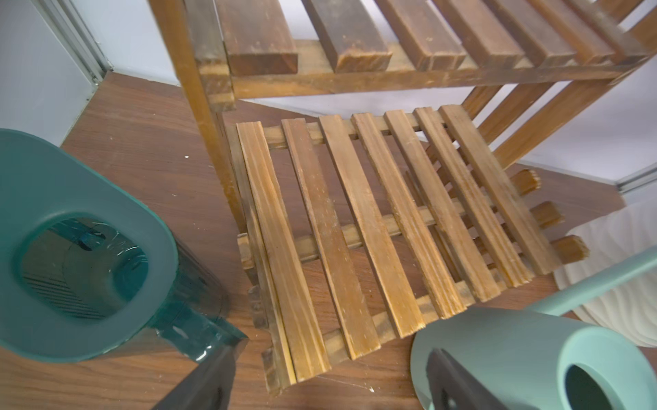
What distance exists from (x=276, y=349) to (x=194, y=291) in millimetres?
74

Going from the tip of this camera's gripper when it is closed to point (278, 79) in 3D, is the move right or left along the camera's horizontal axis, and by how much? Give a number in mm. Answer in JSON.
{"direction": "left", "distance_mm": 20}

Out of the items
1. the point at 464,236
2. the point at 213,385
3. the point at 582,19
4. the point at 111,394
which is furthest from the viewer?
the point at 111,394

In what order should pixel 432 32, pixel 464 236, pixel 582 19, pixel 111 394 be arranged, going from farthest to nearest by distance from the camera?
1. pixel 111 394
2. pixel 464 236
3. pixel 582 19
4. pixel 432 32

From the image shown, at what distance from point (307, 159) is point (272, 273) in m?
0.101

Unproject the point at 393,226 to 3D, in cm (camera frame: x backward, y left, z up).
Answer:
(-20.7, -5.8, -1.1)

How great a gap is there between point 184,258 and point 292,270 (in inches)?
2.94

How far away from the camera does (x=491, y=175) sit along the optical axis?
0.238 metres

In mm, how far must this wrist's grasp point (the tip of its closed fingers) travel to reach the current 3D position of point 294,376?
75

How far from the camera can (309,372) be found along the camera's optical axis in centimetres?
15.0

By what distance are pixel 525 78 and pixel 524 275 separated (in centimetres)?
15.9

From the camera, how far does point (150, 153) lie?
359 millimetres

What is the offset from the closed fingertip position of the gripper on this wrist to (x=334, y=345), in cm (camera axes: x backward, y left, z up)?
(-6.8, -0.4, -3.8)

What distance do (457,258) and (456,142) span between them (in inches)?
5.22

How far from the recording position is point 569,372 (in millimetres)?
203

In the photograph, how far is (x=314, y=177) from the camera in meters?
0.208

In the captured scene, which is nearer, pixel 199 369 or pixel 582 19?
pixel 199 369

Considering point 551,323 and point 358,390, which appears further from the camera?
point 358,390

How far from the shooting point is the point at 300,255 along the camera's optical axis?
18.2cm

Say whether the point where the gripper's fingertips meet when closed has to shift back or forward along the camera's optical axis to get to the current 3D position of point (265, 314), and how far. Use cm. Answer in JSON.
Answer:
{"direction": "forward", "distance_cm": 6.7}

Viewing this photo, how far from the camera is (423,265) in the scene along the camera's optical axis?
19.1cm

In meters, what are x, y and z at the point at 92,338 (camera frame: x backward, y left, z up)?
(-0.119, 0.122, -0.060)

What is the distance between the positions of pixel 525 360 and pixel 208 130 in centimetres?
28.4

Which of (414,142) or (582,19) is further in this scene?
(414,142)

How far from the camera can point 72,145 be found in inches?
13.40

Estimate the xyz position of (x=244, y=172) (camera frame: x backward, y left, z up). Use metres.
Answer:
(-0.200, 0.073, 0.033)

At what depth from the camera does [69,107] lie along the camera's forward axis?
0.364 metres
